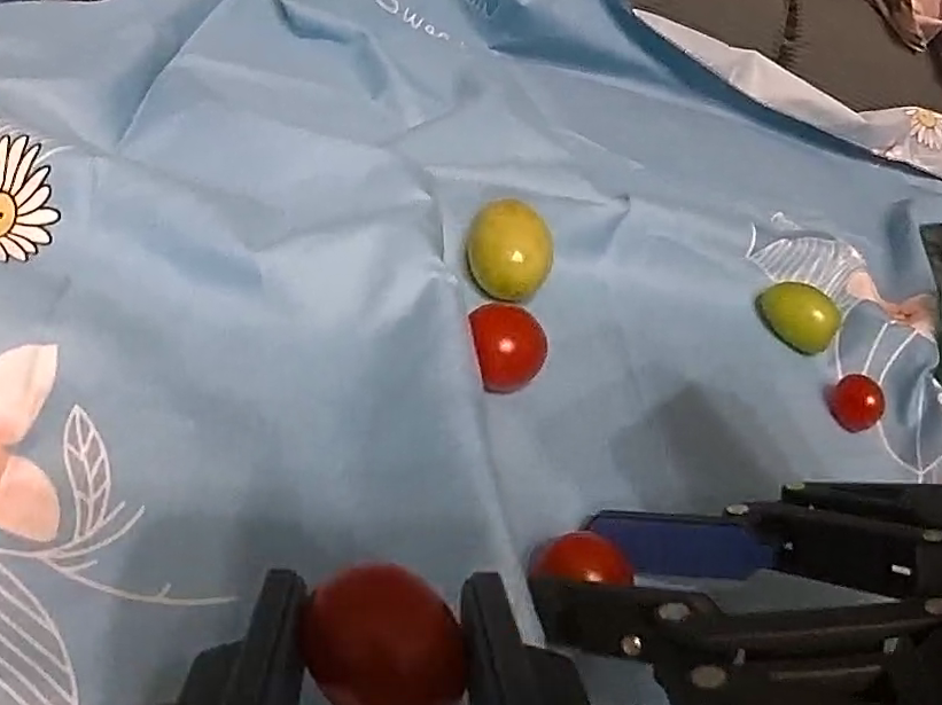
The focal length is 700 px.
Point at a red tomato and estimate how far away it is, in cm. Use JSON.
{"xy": [379, 642], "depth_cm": 10.5}
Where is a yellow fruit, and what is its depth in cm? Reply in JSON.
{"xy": [506, 244], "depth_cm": 27.0}
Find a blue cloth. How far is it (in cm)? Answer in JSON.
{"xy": [117, 275], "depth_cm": 23.6}
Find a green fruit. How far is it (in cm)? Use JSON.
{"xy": [793, 311], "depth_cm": 31.7}
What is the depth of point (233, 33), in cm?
38.4
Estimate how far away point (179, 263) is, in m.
0.240
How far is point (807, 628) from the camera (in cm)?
12.1
